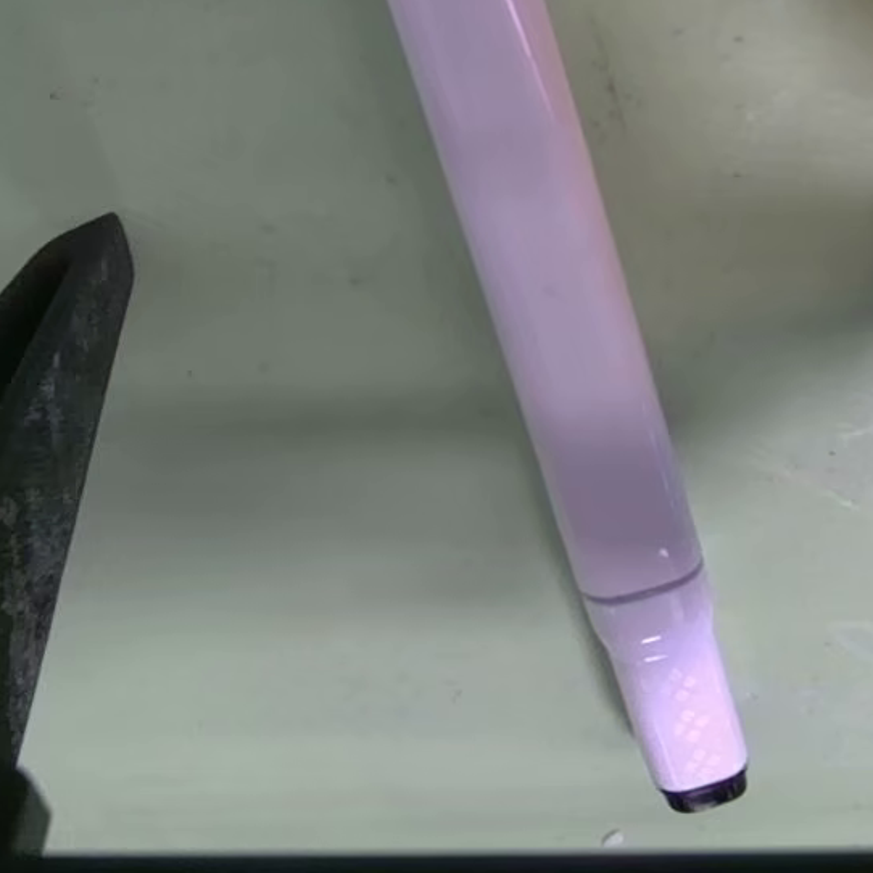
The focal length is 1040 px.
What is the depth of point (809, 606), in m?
0.144
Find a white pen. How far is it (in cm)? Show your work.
Location: (535, 247)
Edges: (476, 269), (609, 230)
Size in pixels = √((609 − 476)² + (269 − 230)²) = 139 px
True size ≈ 1.5 cm
Distance = focal length × true size ÷ size in pixels = 1040 × 1.5 ÷ 139 = 11.2 cm
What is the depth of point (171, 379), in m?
0.132
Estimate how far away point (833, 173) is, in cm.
12.4
